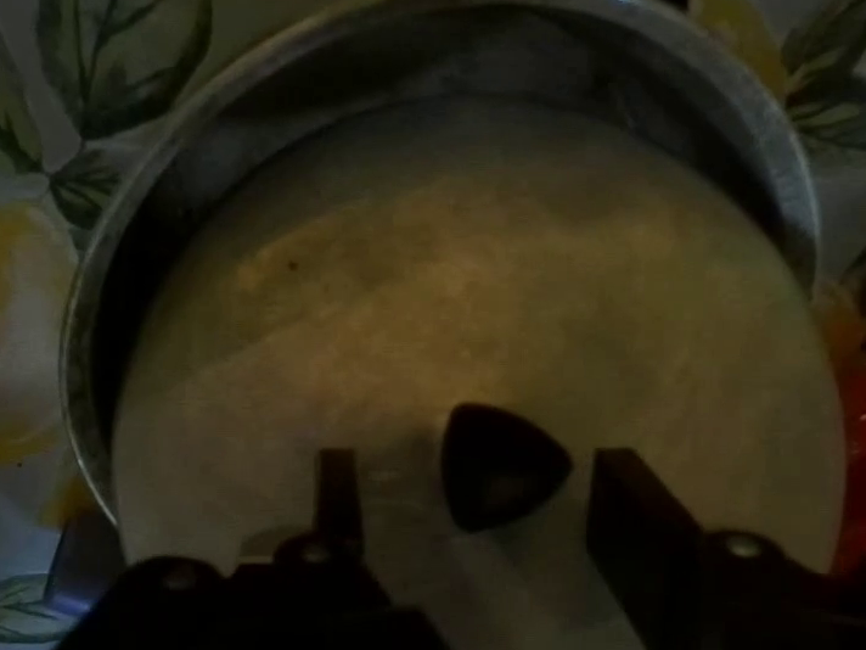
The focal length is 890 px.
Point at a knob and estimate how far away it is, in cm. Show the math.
Position in the image: (506, 468)
Edges: (442, 474), (562, 447)
Size in pixels = √((562 − 442)² + (474 − 447)²) = 123 px
Actual size ≈ 2.3 cm
Depth = focal length × actual size / size in pixels = 890 × 2.3 / 123 = 16.6 cm
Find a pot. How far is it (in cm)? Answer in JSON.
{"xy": [498, 48], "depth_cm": 17.5}
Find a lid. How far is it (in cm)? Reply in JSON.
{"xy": [485, 255], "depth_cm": 17.1}
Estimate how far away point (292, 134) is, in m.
0.187
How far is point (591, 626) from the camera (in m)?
0.179
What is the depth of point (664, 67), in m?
0.169
